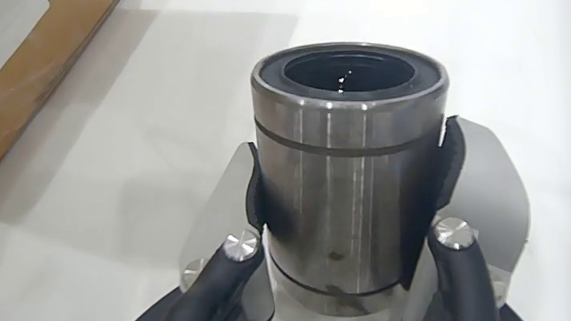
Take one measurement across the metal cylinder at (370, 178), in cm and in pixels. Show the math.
Real size ≈ 4.6 cm
Opposite edges: (262, 178), (434, 178)
Size in the image = 434 - 262 = 172 px
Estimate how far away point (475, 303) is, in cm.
7.0
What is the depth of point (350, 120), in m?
0.086
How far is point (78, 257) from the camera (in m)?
0.164
